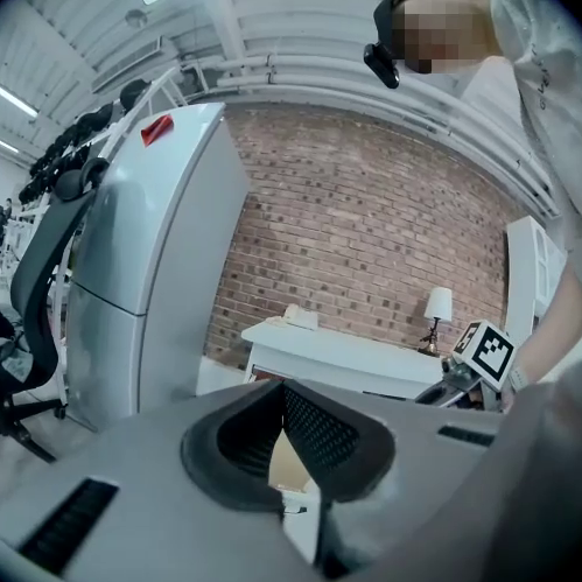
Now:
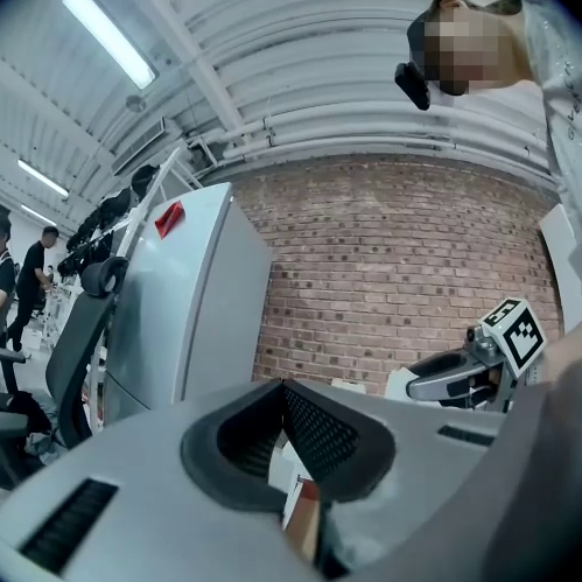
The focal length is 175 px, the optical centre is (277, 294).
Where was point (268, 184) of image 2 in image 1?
[258, 119]
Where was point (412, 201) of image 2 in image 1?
[393, 166]
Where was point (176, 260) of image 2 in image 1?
[157, 170]
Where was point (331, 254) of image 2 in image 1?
[306, 195]
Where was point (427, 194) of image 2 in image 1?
[409, 165]
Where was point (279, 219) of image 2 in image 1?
[262, 154]
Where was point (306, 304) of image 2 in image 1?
[274, 236]
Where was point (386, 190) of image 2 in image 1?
[372, 151]
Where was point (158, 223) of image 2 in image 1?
[144, 132]
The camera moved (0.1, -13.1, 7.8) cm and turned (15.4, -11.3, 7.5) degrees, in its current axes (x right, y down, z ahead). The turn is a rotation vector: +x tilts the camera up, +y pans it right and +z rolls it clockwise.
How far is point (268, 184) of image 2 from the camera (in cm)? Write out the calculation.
Match in image 1: (258, 119)
Lens distortion: too large to triangulate
Depth by eye ≈ 137.3 cm
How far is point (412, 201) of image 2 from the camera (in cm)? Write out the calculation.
Match in image 1: (393, 166)
Lens distortion: too large to triangulate
Depth by eye ≈ 92.7 cm
